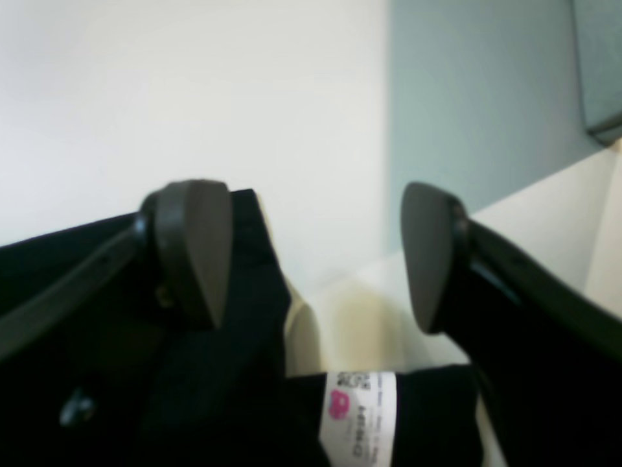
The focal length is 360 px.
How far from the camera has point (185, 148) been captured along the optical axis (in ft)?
0.579

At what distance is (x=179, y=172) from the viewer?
6.84 inches

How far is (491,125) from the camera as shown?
20.7 cm

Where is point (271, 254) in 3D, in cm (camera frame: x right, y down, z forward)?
(-1.9, 1.0, 17.2)

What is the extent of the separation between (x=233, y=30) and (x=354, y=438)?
0.679ft

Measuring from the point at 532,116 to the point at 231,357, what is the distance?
0.218 metres

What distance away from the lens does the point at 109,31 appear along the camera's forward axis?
0.182 meters

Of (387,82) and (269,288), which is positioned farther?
(387,82)

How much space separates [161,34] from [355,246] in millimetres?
150

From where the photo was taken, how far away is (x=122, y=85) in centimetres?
17.8

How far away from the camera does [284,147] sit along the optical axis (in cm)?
18.5

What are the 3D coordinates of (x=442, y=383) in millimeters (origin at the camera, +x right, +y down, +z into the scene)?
(58, 66, 154)

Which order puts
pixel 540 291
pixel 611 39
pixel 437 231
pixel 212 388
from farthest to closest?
pixel 611 39 → pixel 212 388 → pixel 437 231 → pixel 540 291

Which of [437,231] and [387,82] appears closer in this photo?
[437,231]

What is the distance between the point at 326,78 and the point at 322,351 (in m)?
0.144

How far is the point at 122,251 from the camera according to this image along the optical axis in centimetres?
7.7

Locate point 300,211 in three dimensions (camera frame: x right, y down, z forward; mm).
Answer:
(-5, -11, 180)

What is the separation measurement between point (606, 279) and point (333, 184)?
16.6 cm

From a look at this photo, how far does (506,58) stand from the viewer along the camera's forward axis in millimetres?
218

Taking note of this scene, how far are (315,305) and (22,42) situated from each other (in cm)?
19.3

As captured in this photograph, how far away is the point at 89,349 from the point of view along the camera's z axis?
0.065 meters

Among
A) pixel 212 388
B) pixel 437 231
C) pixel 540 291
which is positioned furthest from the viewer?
pixel 212 388

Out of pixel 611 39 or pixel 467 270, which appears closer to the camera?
pixel 467 270
